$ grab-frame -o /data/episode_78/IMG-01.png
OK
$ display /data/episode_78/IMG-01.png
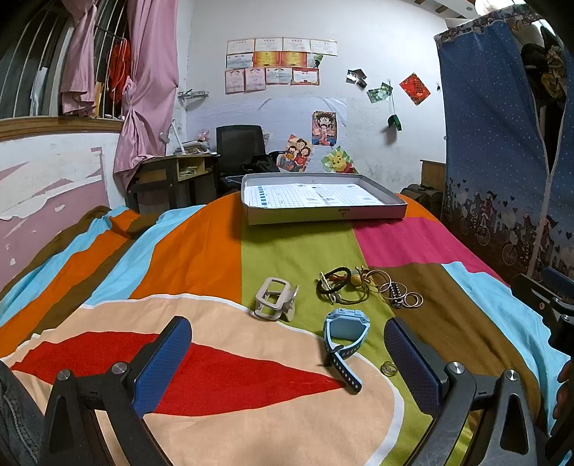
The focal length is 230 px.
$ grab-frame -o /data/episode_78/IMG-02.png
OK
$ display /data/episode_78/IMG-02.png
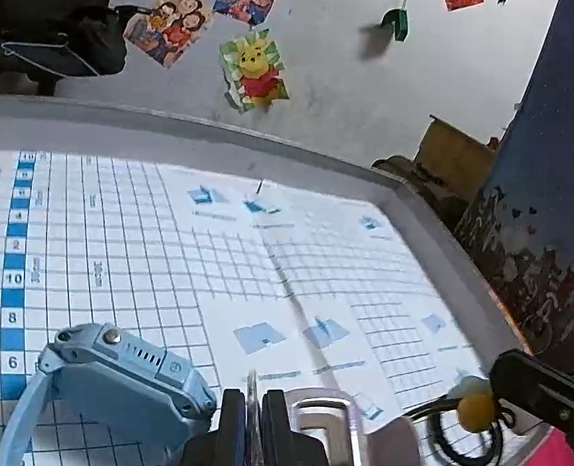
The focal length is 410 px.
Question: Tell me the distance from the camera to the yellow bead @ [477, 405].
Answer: 15.7 centimetres.

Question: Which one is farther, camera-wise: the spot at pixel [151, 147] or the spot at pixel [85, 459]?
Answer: The spot at pixel [151, 147].

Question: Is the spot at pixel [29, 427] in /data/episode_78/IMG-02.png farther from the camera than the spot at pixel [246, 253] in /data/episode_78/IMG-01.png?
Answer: No.

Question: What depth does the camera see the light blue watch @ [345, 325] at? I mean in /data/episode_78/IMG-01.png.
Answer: 25.6 centimetres.

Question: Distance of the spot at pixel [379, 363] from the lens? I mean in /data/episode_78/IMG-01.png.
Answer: 21.5 centimetres.

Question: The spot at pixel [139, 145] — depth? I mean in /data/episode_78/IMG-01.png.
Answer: 113.7 centimetres.

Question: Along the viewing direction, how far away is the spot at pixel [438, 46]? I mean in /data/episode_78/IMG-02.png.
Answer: 216.0 centimetres.

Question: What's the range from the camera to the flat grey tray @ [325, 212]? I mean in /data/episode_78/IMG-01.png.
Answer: 42.9 centimetres.

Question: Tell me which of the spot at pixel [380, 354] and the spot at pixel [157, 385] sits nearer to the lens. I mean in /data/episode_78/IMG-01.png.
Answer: The spot at pixel [157, 385].

